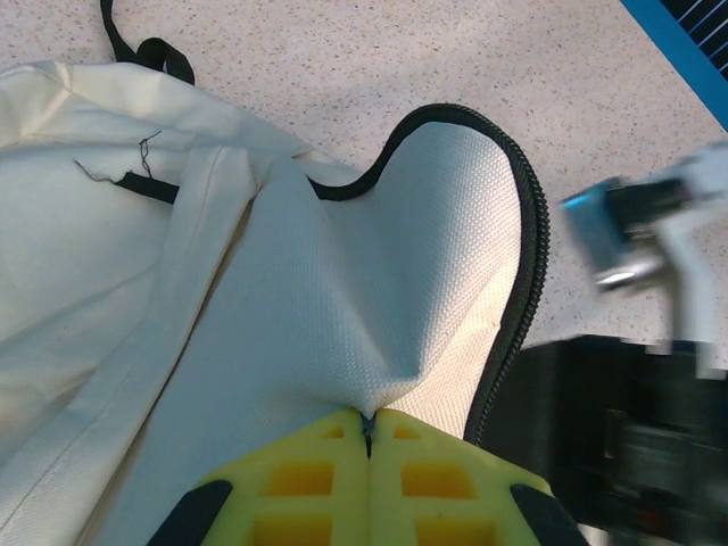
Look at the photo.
Question: Can you tell how far the dark zipper at x=528, y=261 is from the camera?
Answer: 10.8 centimetres

Question: please estimate depth for the spot at pixel x=637, y=206
Answer: 15.1 centimetres

Question: Seen from the camera, which is farther off, the spot at pixel x=118, y=296 or the spot at pixel x=620, y=302?
Answer: the spot at pixel x=620, y=302

Question: How far back from the lens is the spot at pixel x=379, y=148?
Answer: 37.3 centimetres

Question: Compare the depth of the spot at pixel x=527, y=358 and the spot at pixel x=551, y=80. Which is farther?
Answer: the spot at pixel x=551, y=80

Question: Please give distance of the dark zipper at x=528, y=261 from the spot at pixel x=613, y=39.
Answer: 49.1 centimetres

